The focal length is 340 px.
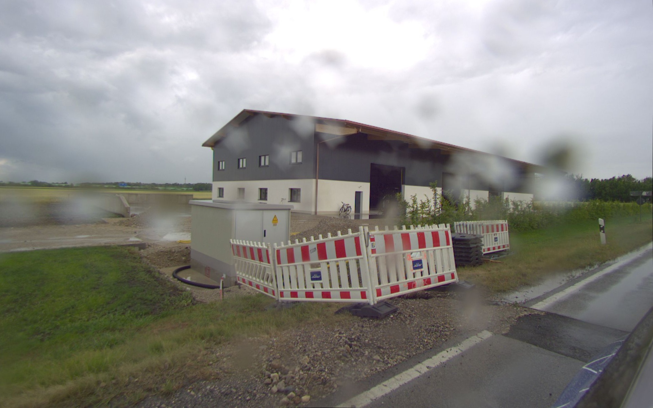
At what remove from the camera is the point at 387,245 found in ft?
15.8

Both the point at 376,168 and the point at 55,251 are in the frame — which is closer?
the point at 55,251

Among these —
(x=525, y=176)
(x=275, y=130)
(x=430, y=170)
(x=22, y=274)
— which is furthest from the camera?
(x=525, y=176)

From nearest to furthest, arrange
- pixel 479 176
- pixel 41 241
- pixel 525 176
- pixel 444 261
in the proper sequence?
pixel 444 261
pixel 41 241
pixel 479 176
pixel 525 176

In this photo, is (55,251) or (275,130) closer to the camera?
(55,251)

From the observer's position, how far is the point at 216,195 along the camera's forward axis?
148ft

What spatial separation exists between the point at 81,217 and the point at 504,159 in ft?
168

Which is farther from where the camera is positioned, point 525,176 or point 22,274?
point 525,176

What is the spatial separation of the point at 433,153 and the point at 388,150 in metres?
8.68

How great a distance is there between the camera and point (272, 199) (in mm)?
34521

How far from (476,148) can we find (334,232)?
29.8 meters

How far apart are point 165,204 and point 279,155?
19172 mm

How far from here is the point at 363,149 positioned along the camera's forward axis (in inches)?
1319

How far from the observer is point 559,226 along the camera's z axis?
20.8 meters

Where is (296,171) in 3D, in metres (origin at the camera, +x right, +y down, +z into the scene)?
(-2.37, -2.57, 31.37)

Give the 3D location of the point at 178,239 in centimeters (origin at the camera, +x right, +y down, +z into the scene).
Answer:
(-606, 160, 1425)

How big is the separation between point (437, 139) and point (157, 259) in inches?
1104

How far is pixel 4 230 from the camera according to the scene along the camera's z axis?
14.9 metres

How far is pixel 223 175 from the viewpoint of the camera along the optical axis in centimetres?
4353

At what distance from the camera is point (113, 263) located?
8966 mm

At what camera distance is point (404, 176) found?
38342 millimetres

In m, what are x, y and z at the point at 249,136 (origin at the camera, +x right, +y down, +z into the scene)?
(-8.32, -6.92, 38.42)

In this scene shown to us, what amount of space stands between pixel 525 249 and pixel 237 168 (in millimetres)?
33603
